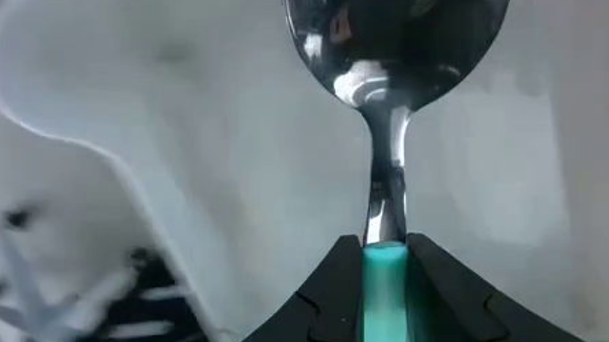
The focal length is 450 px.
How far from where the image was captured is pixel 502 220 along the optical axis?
0.17m

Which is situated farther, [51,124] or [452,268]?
[51,124]

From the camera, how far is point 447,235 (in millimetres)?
177

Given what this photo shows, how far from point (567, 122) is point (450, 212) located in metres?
0.05

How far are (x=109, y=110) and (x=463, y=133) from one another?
144mm

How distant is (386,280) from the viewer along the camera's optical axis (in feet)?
0.29

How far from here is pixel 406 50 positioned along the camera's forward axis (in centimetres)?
8.5

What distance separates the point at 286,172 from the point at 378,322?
105mm

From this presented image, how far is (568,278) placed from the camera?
17.7 centimetres

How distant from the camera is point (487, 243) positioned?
0.579 feet

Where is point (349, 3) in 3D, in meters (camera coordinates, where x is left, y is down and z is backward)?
(-0.009, -0.031, -0.084)

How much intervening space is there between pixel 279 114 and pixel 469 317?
4.99 inches

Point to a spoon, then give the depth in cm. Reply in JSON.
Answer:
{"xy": [388, 22], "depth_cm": 8.4}

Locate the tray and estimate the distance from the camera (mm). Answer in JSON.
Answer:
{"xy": [557, 187], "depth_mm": 161}

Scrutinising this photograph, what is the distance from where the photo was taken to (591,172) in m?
0.16

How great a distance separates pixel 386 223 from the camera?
95 mm

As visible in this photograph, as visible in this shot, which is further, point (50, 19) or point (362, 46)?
point (50, 19)

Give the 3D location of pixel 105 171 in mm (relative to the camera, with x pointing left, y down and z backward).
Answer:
(88, 0, -209)
